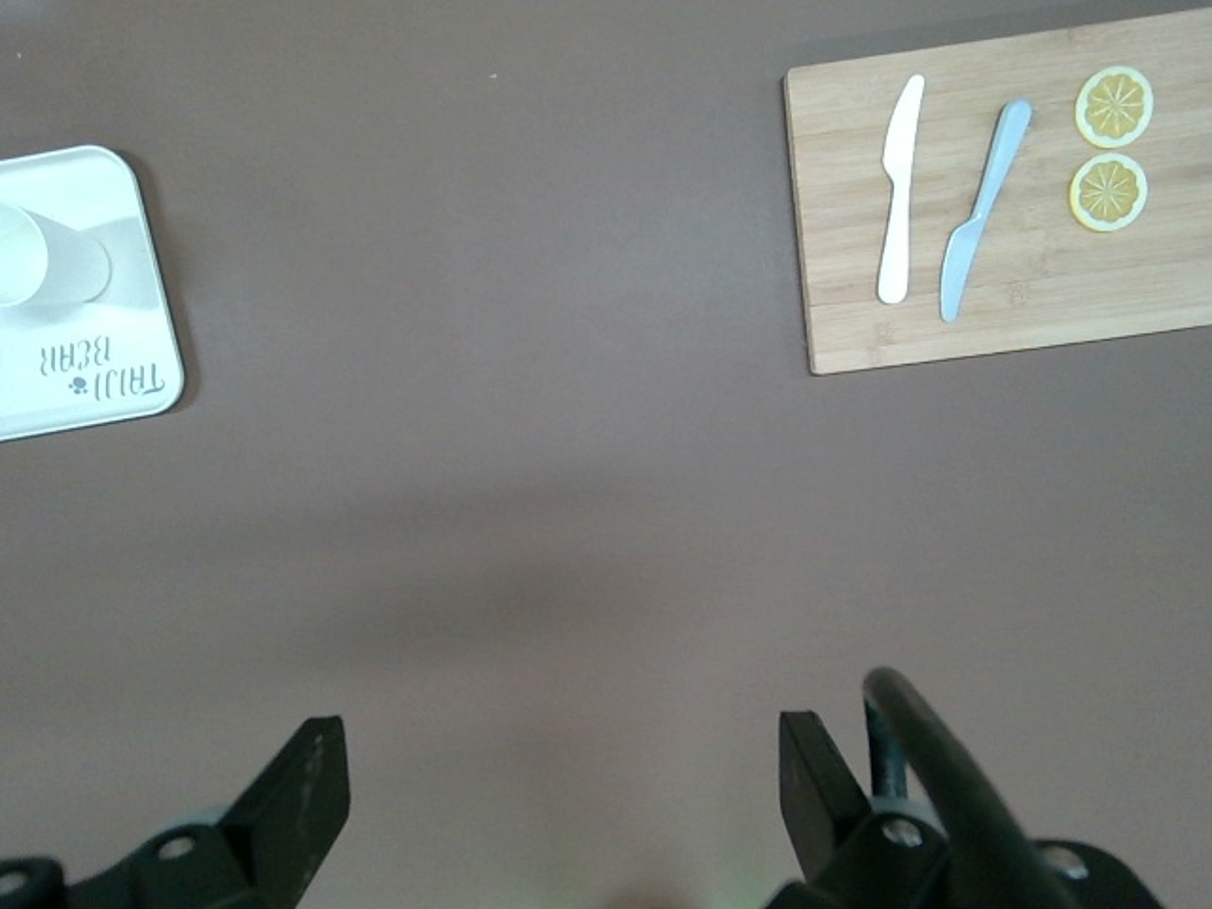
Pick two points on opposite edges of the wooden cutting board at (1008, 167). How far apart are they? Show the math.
True span ≈ 24.0 cm
Edge pixels: (992, 39), (1031, 348)
Span in the image = √((1031 − 992)² + (348 − 39)²) = 311 px
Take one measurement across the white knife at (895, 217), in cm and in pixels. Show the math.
True span ≈ 16.8 cm
Edge pixels: (889, 302), (906, 83)
Span in the image = √((906 − 889)² + (302 − 83)²) = 220 px
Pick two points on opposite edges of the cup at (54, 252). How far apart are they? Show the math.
True span ≈ 6.4 cm
Edge pixels: (54, 222), (54, 303)
Span in the image = 303 − 222 = 81 px
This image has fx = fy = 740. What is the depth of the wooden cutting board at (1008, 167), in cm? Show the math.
Depth = focal length × true span / span in the image = 740 × 24.0 / 311 = 57.1 cm
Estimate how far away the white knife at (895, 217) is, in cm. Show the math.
Depth = focal length × true span / span in the image = 740 × 16.8 / 220 = 56.5 cm
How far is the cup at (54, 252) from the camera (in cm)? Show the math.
Depth = focal length × true span / span in the image = 740 × 6.4 / 81 = 58.5 cm
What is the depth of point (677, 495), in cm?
62.6
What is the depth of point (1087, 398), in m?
0.61
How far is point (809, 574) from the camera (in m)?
0.63
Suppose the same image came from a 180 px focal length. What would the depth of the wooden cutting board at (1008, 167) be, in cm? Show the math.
Depth = focal length × true span / span in the image = 180 × 24.0 / 311 = 13.9 cm
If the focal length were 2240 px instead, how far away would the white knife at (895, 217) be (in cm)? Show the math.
Depth = focal length × true span / span in the image = 2240 × 16.8 / 220 = 171.1 cm
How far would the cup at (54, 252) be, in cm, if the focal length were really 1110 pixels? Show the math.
Depth = focal length × true span / span in the image = 1110 × 6.4 / 81 = 87.7 cm
